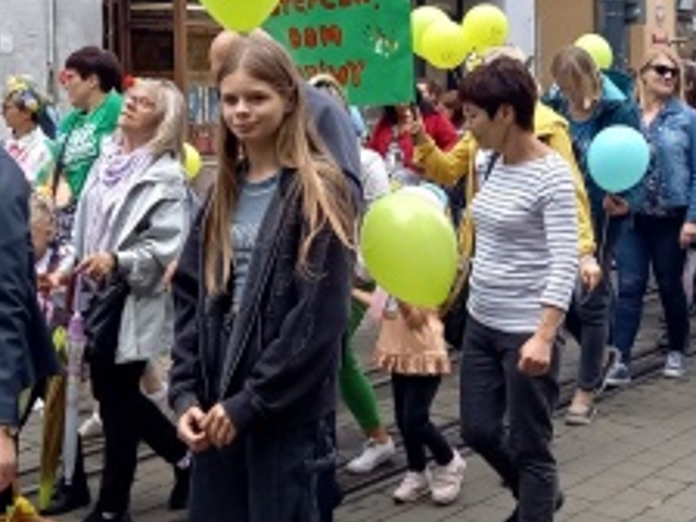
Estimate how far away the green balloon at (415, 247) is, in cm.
408.2
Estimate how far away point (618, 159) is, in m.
6.496
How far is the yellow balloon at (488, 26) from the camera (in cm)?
793.4
